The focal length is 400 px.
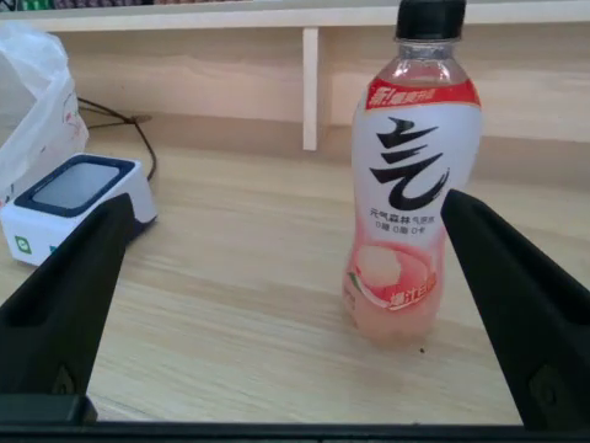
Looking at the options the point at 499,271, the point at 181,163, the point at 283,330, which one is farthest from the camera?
the point at 181,163

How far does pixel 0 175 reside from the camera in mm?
421

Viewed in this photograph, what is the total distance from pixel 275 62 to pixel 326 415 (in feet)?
1.657

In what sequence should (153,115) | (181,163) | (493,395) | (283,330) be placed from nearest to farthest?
(493,395)
(283,330)
(181,163)
(153,115)

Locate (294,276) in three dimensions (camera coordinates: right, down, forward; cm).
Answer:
(-0.1, 4.7, 34.9)

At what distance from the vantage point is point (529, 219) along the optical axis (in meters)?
0.400

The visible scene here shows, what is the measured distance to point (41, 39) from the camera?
48.8 cm

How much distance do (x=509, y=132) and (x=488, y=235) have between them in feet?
1.685

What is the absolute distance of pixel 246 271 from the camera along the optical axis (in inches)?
14.07

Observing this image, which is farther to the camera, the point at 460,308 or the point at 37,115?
the point at 37,115

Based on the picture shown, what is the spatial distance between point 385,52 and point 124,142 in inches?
15.84

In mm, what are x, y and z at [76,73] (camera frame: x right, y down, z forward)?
(-416, -283, 737)

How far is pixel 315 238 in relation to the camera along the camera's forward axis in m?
0.392

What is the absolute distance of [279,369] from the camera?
0.902 feet

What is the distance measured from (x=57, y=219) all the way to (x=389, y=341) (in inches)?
11.07

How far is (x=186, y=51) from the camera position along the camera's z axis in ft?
2.101

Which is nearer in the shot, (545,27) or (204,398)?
(204,398)

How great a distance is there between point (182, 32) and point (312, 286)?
19.39 inches

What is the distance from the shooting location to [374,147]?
20.6 cm

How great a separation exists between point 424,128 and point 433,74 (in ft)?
0.079

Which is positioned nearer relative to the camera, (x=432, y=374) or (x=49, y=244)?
(x=432, y=374)

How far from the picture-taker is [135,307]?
32.6cm

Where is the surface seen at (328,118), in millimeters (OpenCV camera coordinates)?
(48, -149, 597)
